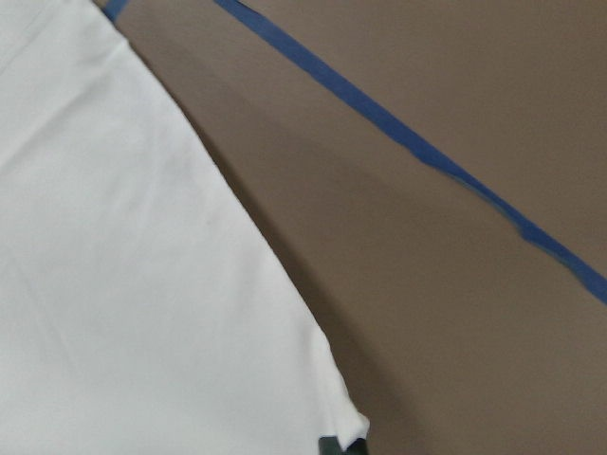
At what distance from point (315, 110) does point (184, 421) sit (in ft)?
0.618

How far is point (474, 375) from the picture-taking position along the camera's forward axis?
9.12 inches

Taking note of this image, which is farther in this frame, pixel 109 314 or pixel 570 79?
pixel 109 314

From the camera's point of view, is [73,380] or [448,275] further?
[73,380]

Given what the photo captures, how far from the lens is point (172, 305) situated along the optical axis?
0.245 metres

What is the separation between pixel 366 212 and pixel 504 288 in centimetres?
8.1

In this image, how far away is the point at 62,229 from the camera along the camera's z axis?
9.86 inches

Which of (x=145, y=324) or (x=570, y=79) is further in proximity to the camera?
(x=145, y=324)

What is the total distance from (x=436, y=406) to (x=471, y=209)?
10.6cm

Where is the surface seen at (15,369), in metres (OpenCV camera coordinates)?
(-0.175, 0.087, 0.264)

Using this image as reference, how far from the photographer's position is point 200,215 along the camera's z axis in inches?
9.46

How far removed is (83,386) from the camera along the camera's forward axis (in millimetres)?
258

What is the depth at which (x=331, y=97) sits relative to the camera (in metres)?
0.232

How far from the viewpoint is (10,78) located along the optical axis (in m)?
0.252

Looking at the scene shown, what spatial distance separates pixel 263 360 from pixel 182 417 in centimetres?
6.3

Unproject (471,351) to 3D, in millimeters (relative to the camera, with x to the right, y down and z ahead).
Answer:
(88, 66, 231)

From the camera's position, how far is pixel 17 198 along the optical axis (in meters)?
0.253

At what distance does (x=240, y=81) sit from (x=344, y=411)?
17.3 cm

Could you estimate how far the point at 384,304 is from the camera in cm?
23.5

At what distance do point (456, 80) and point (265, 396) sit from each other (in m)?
0.191

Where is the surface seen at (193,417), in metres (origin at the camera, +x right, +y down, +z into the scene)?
(-0.062, 0.108, 0.247)
